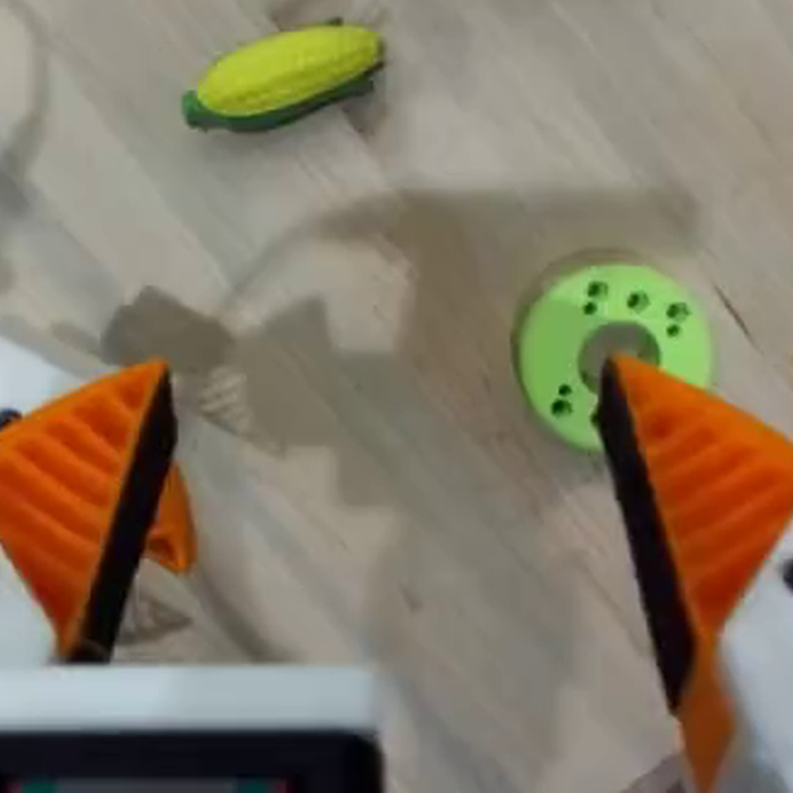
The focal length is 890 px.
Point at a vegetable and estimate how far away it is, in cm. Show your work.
Location: (284, 76)
Opposite edges: (182, 112), (383, 44)
Apparent span = √((383 - 182)² + (112 - 44)²) = 212 px
True span ≈ 9.5 cm
Distance from the camera = focal length · true span / apparent span = 890 · 9.5 / 212 = 39.9 cm
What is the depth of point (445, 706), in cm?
45.8
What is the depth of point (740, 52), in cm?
41.4
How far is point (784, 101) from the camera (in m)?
0.416
